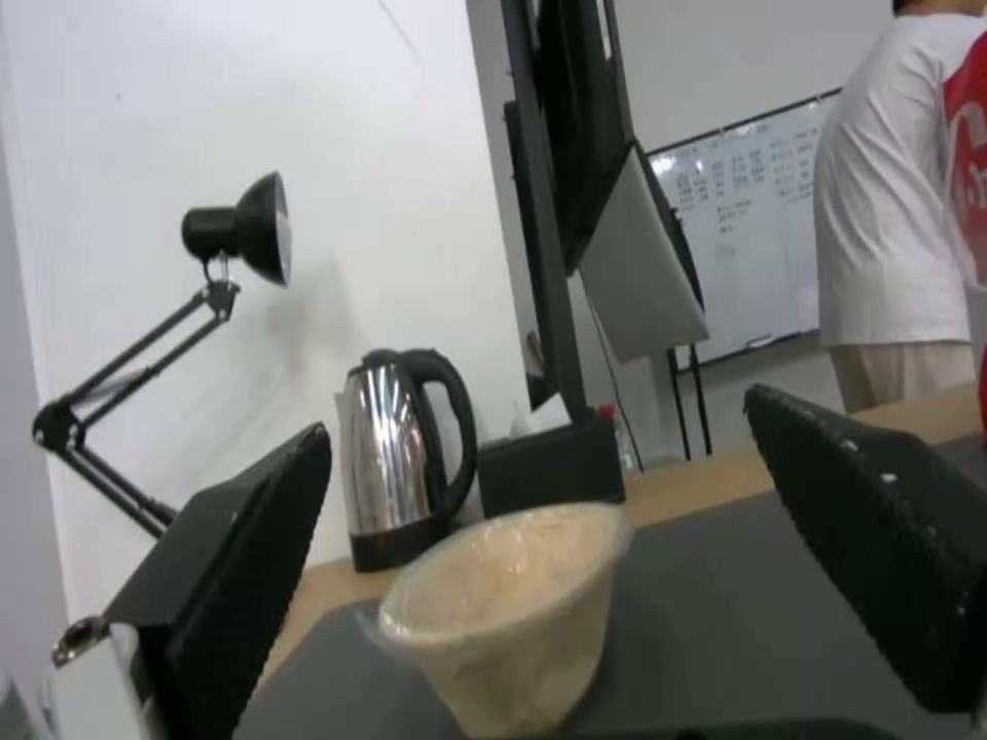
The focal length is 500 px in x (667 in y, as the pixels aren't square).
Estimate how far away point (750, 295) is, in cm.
260.9
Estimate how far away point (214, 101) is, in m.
0.879
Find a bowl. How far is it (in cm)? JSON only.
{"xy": [509, 674], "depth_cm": 27.6}
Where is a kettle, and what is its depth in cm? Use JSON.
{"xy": [402, 505], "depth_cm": 73.7}
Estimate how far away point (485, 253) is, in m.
0.863
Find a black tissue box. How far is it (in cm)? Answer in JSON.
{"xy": [571, 464], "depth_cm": 74.5}
